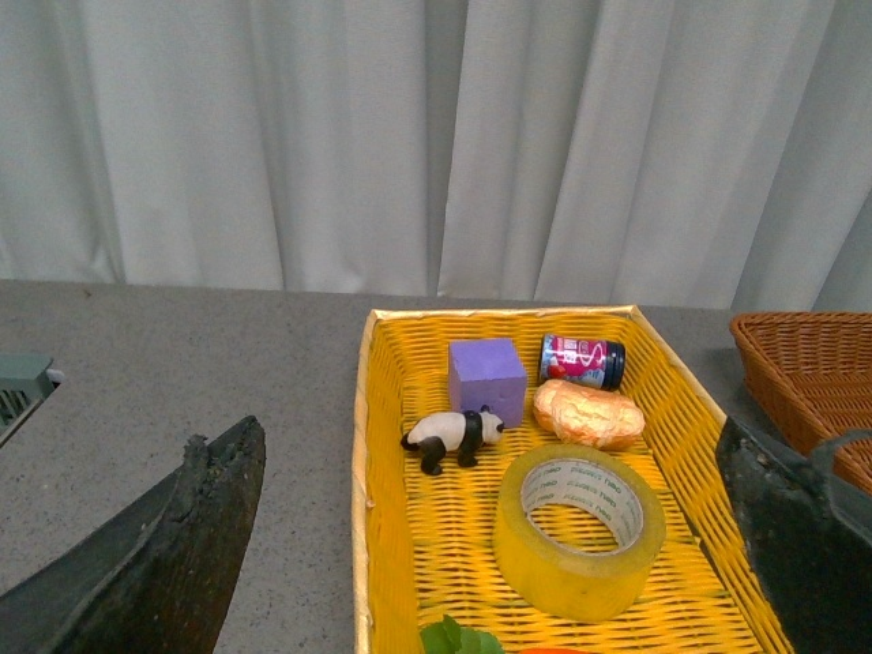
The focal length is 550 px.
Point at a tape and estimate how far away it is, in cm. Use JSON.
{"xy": [577, 585], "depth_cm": 33.1}
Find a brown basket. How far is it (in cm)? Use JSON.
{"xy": [807, 360], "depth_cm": 58.9}
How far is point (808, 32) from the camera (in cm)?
55.1
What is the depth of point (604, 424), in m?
0.449
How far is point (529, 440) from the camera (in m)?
0.491
